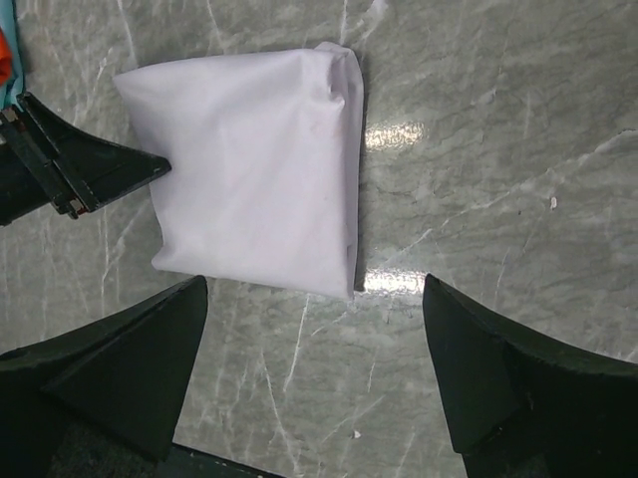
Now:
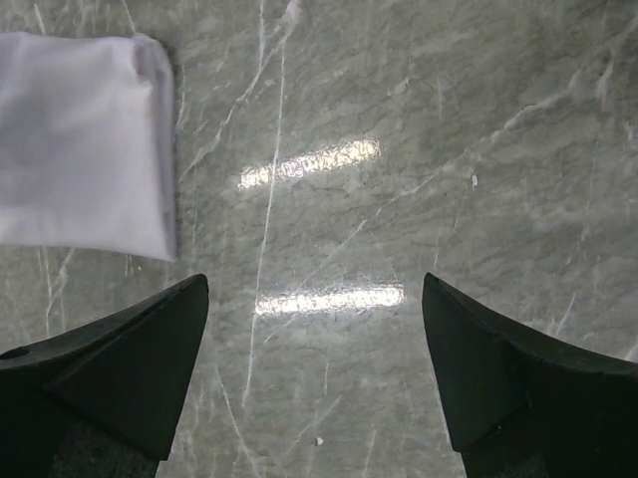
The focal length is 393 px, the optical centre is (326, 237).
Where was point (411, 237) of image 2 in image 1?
[476, 252]
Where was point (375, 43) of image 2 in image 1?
[464, 48]
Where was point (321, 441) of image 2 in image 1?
[358, 435]
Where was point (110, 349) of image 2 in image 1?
on the gripper
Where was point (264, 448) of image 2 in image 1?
[301, 433]
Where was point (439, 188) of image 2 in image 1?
[513, 206]
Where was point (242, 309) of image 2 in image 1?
[293, 300]
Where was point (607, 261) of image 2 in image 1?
out of view
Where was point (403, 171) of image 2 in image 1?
[477, 184]
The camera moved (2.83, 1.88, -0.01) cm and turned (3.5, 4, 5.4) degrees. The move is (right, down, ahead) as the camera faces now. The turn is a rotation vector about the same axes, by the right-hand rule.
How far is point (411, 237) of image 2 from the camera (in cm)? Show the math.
Same point in image 1: (476, 252)
Lens distortion: small
Without the rotation = (476, 252) rotated by (-3.5, -4, -5.4) degrees = (448, 263)
Parallax in x = 448 − 411 = 37 px
Pixels from centre = 448 − 326 = 122 px
Depth = (focal length × move right − pixels from centre × move ahead) / parallax = (393 × 2.83 − 122 × (-0.01)) / 37 = (1112.19 − (-1.22)) / 37 = 1113.41 / 37 = 30.1 cm
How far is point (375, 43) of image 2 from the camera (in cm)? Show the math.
Same point in image 1: (464, 48)
Lens distortion: small
Without the rotation = (464, 48) rotated by (-3.5, -4, -5.4) degrees = (414, 70)
Parallax in x = 414 − 375 = 39 px
Pixels from centre = 414 − 326 = 88 px
Depth = (focal length × move right − pixels from centre × move ahead) / parallax = (393 × 2.83 − 88 × (-0.01)) / 39 = (1112.19 − (-0.88)) / 39 = 1113.07 / 39 = 28.5 cm
